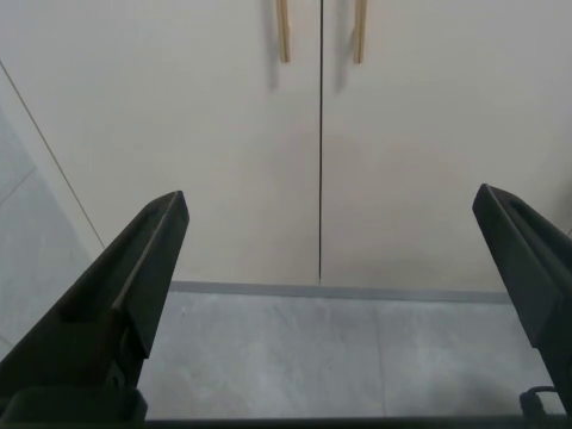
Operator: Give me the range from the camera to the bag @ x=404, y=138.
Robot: no bag visible
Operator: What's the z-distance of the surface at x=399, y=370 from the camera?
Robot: 28.0 inches
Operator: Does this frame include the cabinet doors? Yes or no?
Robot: yes
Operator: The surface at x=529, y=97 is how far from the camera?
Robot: 17.3 inches
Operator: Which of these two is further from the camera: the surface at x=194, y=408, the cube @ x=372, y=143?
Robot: can't see any cube
